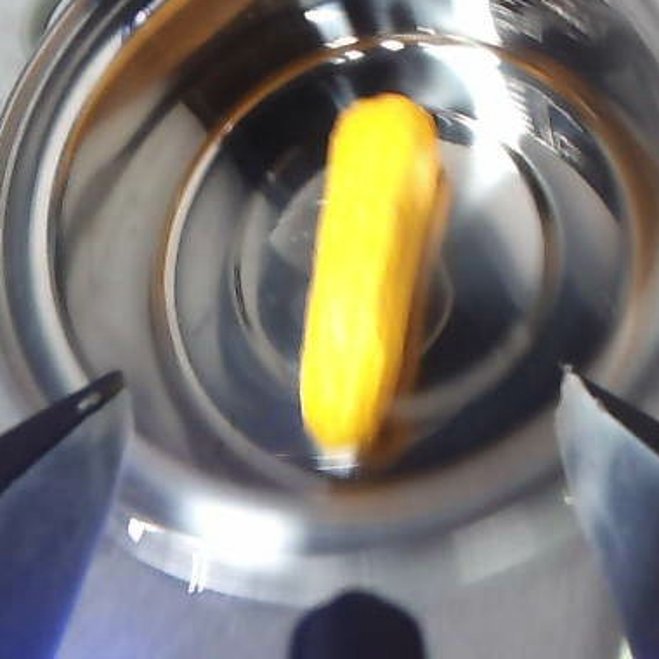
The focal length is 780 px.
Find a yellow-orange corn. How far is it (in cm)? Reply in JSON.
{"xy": [373, 269], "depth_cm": 26.8}
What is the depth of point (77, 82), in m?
0.263
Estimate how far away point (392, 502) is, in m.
0.199
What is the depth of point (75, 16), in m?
0.268
